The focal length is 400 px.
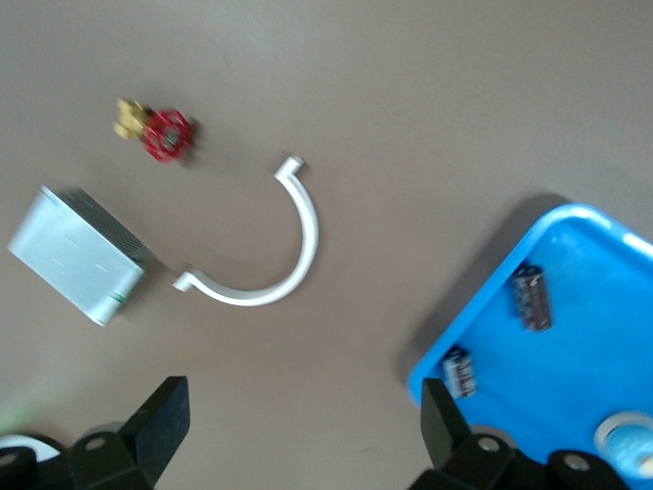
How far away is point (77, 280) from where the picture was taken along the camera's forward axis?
0.438 meters

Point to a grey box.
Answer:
(77, 255)

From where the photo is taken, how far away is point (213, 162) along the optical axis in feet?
1.368

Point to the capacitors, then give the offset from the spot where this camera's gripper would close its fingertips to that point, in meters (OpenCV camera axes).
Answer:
(460, 371), offset (0.147, 0.065, 0.248)

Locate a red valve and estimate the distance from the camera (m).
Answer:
(162, 135), 0.377 m

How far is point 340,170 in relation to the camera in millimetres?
400

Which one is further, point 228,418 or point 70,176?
point 228,418

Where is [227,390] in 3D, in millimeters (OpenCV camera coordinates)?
(-130, 179, 500)

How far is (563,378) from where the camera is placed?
427 millimetres

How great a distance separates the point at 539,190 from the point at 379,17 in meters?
0.220

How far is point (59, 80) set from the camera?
41.5cm

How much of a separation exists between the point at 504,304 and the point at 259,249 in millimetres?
268

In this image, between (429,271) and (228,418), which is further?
(228,418)

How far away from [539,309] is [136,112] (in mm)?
443

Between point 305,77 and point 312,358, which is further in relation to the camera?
point 312,358

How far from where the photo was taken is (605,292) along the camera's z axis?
1.293ft

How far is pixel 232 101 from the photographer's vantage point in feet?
1.298

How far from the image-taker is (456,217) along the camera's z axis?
0.397 m

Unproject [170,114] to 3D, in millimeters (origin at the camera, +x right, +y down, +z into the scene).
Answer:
(-153, -129, 378)

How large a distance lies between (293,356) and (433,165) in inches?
10.57
